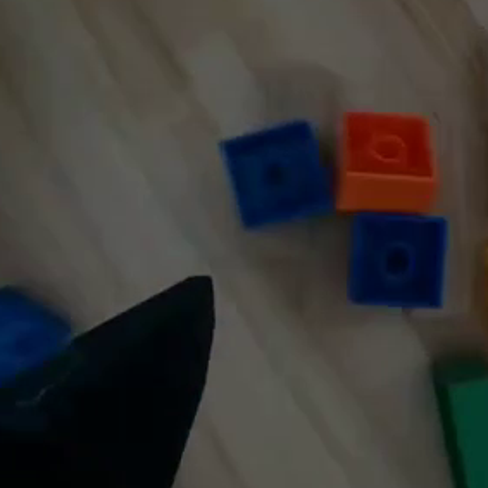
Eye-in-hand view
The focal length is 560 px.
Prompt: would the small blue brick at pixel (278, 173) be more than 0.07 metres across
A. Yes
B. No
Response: B.

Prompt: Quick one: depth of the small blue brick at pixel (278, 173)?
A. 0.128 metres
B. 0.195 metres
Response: B.

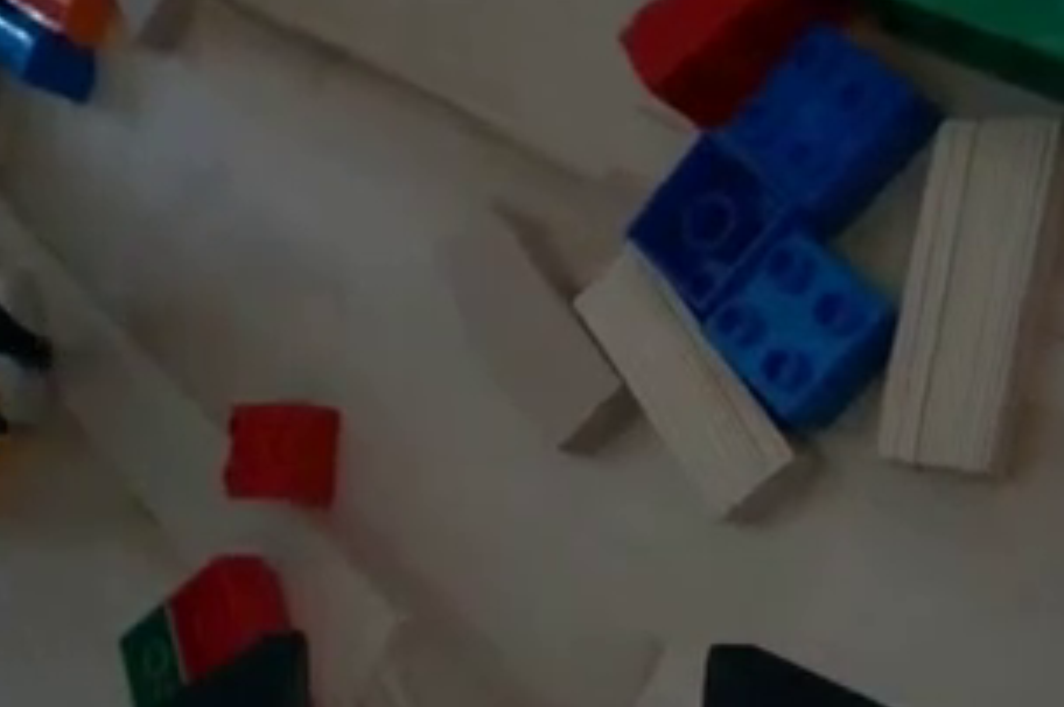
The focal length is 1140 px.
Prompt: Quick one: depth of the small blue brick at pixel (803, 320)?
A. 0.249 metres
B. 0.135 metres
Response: A.

